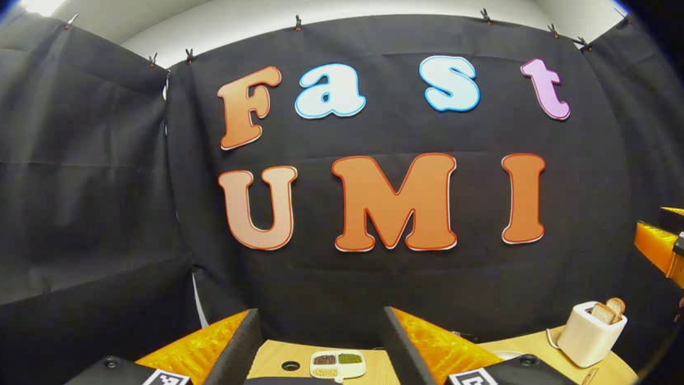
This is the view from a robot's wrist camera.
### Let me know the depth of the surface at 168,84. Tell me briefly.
The surface at 168,84 sits about 101.9 centimetres away.

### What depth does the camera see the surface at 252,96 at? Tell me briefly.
Roughly 92.3 centimetres from the viewpoint.

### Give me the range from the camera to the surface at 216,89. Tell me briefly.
Close to 97.6 centimetres.

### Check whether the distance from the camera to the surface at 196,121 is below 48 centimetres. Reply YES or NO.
NO.

